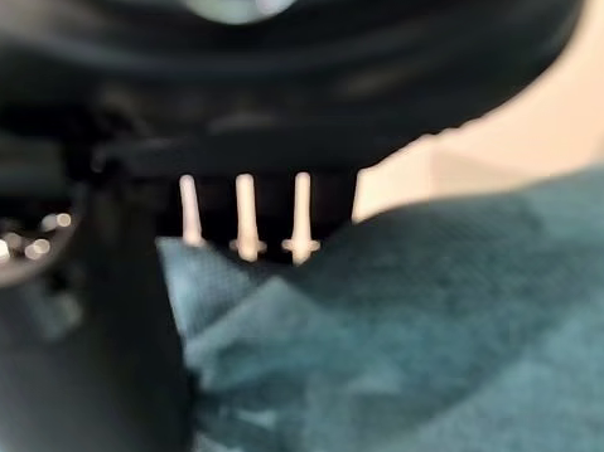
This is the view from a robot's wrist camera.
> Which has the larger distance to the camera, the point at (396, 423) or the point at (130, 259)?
point at (396, 423)
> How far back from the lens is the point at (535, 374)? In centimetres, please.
8.7
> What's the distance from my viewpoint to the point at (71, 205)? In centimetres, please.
5.7
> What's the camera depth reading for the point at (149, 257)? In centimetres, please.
6.8
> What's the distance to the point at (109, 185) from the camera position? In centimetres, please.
6.0
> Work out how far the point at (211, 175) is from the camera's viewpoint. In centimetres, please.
7.6
